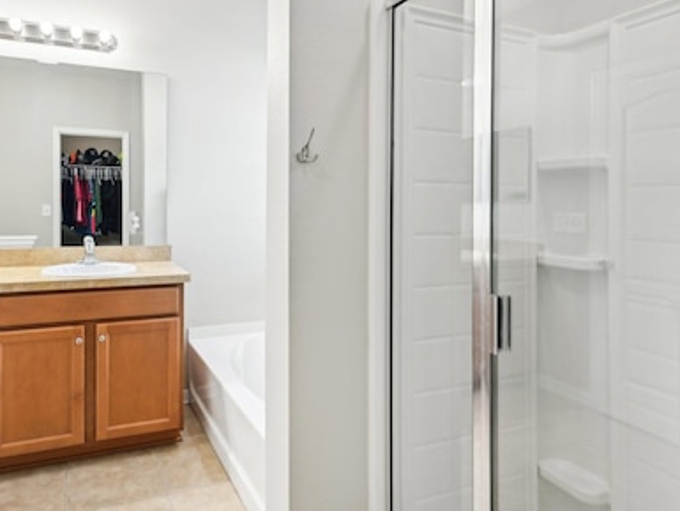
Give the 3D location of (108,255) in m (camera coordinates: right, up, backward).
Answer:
(-1.36, 0.00, -2.62)

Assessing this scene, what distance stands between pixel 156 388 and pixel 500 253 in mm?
1771

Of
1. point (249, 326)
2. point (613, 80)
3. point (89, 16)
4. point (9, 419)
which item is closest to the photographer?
point (613, 80)

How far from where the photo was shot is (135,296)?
222cm

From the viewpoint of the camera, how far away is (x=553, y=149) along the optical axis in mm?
1348

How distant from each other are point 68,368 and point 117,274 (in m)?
0.48

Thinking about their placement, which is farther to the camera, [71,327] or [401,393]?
[71,327]

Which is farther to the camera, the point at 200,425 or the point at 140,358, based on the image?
the point at 200,425

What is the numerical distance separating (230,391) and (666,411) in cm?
158

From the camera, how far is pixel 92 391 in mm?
2159

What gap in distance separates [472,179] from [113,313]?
1723 mm

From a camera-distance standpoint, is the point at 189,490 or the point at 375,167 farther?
the point at 189,490

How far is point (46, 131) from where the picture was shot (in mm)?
2384

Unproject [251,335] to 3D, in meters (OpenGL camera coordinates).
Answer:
(-0.57, -0.49, -2.97)

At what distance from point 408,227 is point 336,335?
0.39 m

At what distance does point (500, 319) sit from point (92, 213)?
2233 millimetres

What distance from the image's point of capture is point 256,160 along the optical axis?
3.07m

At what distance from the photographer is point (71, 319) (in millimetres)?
2072

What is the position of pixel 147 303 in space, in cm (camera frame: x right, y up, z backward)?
(-95, -23, -225)

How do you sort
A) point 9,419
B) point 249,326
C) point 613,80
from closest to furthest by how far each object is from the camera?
1. point 613,80
2. point 9,419
3. point 249,326

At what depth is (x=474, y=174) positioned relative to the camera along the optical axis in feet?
4.34

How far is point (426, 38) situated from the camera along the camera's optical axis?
4.53ft

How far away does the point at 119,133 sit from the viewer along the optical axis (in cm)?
259
